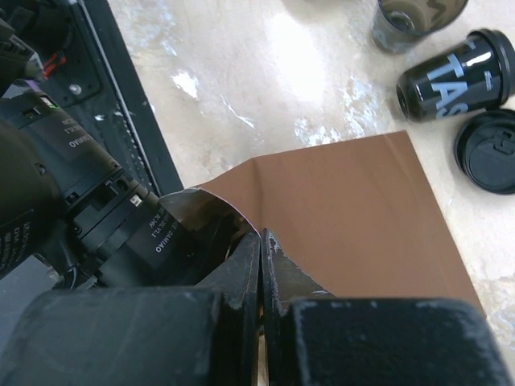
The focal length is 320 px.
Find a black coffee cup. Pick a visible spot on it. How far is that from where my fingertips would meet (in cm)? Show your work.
Where the fingertips would meet: at (260, 236), depth ≈ 14.9 cm
Black coffee cup: at (469, 78), depth ≈ 32.7 cm
Ahead = object depth - fingertip depth = 32.7 - 14.9 = 17.8 cm
Right of the fingertips ≈ 21.7 cm
Down from the fingertips ≈ -14.3 cm
Total distance = sqrt(ahead^2 + right^2 + down^2) = sqrt(17.8^2 + 21.7^2 + (-14.3)^2) = 31.5 cm
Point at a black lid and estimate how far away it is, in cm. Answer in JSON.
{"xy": [485, 141], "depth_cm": 38.1}
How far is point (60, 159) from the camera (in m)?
0.134
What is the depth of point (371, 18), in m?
0.405
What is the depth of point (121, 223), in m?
0.142
